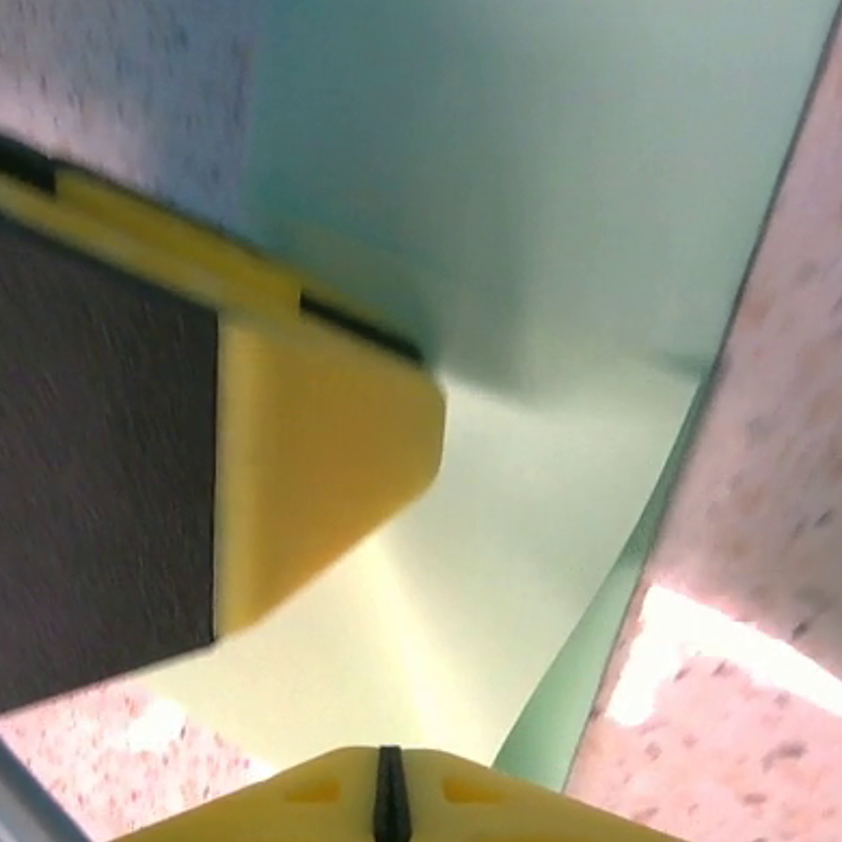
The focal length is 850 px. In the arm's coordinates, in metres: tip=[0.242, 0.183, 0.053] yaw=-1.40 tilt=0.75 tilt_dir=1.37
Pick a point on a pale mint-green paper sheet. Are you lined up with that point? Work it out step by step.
Pale mint-green paper sheet: at (521, 147)
Going straight down, the gripper lands at: (592, 653)
Gap right in the image ≈ -0.014 m
Gap up in the image ≈ 0.073 m
Image right, in the arm's axes = (cos(yaw), sin(yaw)) = (cos(-1.40), sin(-1.40)) = (0.170, -0.985)
Image up, in the arm's axes = (-sin(yaw), cos(yaw)) = (0.985, 0.170)
Move = gap right * image right + gap up * image up = -0.014 * (0.170, -0.985) + 0.073 * (0.985, 0.170) = (0.070, 0.026) m
Goal = tip + move = (0.242, 0.183) + (0.070, 0.026) = (0.312, 0.209) m
Length of the move = sqrt(0.070^2 + 0.026^2) = 0.075 m
Lined up (within 0.02 m)? 0.075 >= 0.02, so no
